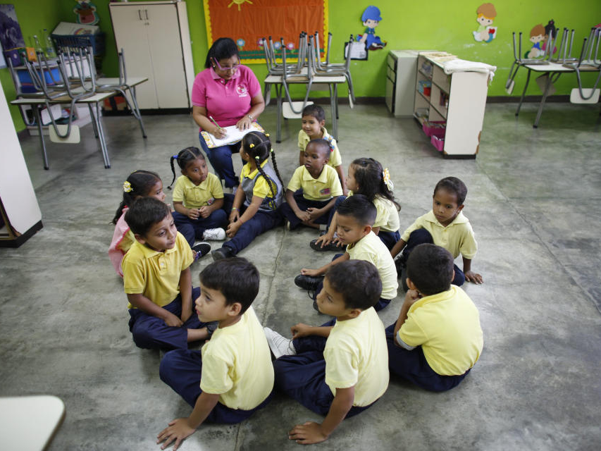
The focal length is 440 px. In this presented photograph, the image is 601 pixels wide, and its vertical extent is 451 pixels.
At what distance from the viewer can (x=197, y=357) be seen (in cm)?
163

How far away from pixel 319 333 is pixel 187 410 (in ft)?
1.87

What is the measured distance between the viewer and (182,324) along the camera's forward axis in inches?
75.5

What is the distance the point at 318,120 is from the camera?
3171 millimetres

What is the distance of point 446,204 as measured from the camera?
6.86ft

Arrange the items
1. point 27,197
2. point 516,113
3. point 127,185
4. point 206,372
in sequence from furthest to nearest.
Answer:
point 516,113
point 27,197
point 127,185
point 206,372

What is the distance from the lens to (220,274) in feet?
4.38

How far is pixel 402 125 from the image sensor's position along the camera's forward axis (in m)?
5.33

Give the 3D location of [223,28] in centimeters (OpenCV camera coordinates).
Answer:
(-105, -269, 602)

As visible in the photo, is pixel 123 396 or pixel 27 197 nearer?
pixel 123 396

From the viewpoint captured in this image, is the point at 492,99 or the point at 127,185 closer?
the point at 127,185

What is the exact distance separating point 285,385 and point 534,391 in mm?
940

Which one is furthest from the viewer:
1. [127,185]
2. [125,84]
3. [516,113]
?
[516,113]

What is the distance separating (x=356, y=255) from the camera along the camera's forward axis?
74.9 inches

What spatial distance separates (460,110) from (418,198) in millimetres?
1206

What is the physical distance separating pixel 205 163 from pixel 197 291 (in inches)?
40.6

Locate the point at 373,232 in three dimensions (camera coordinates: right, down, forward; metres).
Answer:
(0.33, 0.03, 2.02)

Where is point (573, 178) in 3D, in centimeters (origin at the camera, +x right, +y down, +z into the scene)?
(230, -39, 368)

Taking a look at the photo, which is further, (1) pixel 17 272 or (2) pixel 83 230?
(2) pixel 83 230

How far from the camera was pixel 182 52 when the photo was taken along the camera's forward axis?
5758mm

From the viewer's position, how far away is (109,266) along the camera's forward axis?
2.60 metres

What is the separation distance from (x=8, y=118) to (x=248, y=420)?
8.01 ft

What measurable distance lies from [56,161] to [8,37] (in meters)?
1.78
